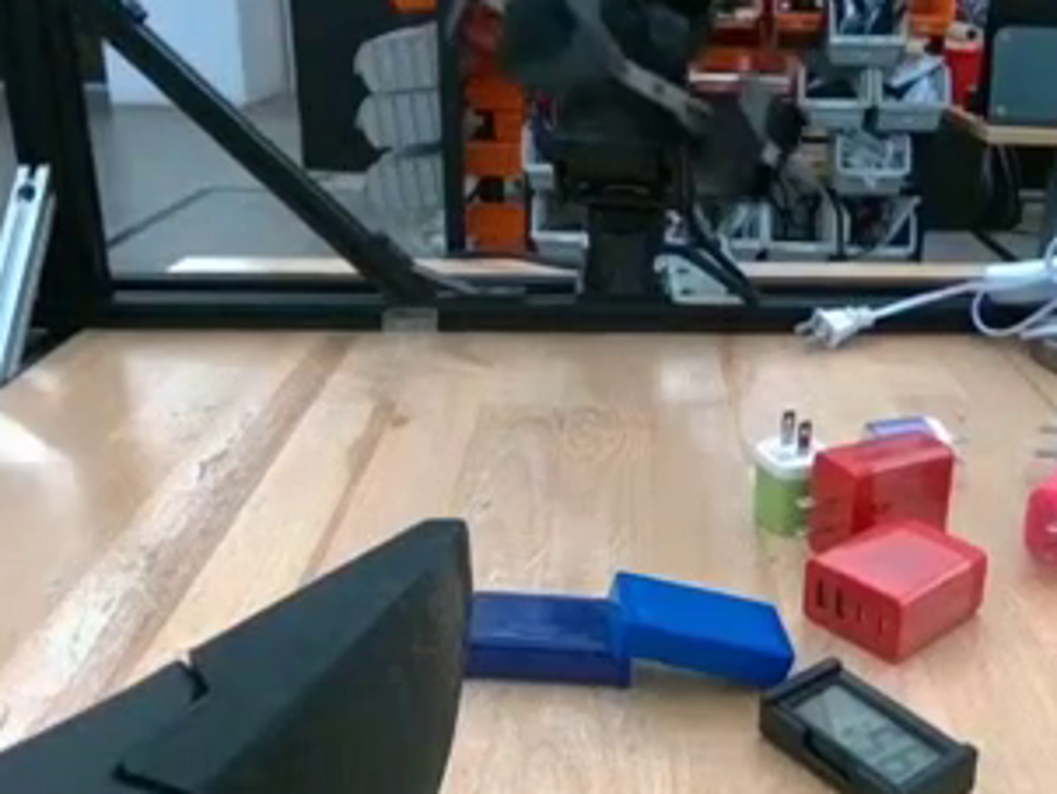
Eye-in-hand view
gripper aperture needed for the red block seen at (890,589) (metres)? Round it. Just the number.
0.06
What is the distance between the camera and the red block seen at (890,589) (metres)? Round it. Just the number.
0.41
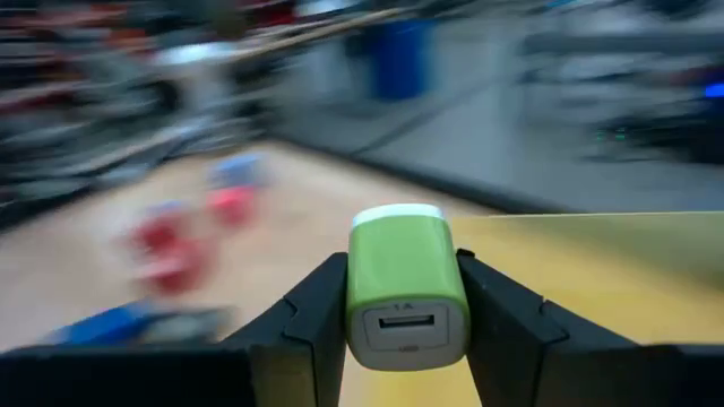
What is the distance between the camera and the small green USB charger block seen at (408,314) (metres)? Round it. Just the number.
0.08
